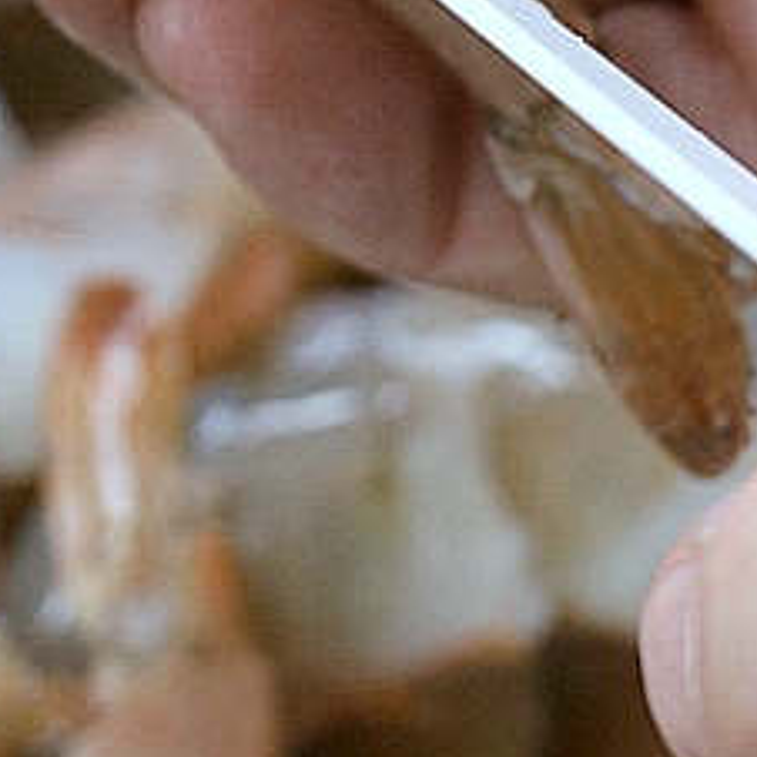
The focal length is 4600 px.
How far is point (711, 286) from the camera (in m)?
0.315
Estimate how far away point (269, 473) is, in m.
0.383
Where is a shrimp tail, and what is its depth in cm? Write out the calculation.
Position in the image: (638, 293)
Edges: (497, 118), (738, 450)
Size in pixels = sqrt((738 - 497)^2 + (450 - 118)^2) = 410 px
Real size ≈ 2.8 cm
Distance from the camera = focal length * real size / size in pixels = 4600 * 2.8 / 410 = 31.4 cm
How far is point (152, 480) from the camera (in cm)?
36.9
